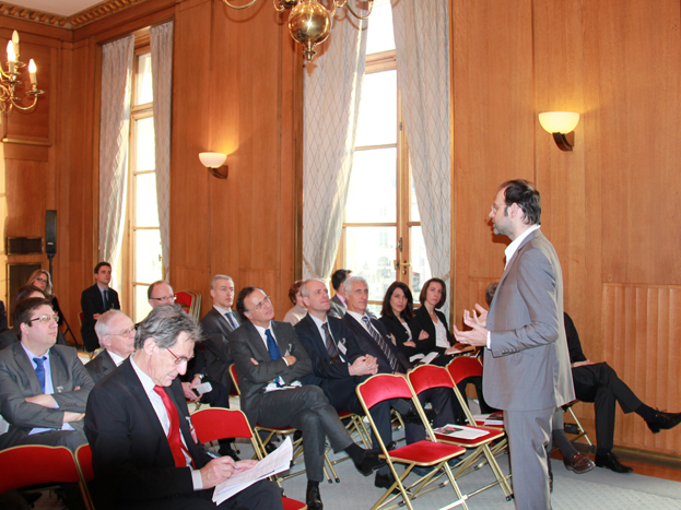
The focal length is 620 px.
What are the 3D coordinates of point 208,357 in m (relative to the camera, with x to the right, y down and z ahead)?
(-1.02, 0.79, 4.81)

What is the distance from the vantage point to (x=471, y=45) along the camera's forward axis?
18.3 feet

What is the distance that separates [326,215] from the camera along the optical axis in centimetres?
669

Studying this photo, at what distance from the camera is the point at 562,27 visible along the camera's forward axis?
16.8 ft

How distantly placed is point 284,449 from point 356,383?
6.30 ft

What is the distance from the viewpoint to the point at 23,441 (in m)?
3.14

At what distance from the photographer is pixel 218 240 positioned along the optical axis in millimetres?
7734

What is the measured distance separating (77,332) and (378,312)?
217 inches

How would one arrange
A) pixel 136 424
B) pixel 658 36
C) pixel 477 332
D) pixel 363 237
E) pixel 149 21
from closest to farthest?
pixel 136 424 → pixel 477 332 → pixel 658 36 → pixel 363 237 → pixel 149 21

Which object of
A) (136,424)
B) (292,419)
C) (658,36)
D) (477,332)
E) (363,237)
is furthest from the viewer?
(363,237)

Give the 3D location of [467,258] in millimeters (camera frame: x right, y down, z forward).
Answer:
(1135, 29, 5608)

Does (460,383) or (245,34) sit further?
(245,34)

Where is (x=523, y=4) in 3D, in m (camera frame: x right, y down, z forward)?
(1.55, -2.13, 5.30)

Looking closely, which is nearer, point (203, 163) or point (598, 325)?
point (598, 325)

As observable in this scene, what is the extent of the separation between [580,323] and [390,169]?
258 cm

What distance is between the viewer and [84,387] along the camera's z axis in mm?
3484

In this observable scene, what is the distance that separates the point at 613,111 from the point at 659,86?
354 mm

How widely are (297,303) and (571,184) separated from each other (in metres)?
2.58

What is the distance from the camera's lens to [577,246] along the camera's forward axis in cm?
506

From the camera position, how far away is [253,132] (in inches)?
288

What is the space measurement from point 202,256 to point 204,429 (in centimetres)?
489

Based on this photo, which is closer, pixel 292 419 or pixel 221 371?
pixel 292 419

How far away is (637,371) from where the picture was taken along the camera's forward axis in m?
4.80
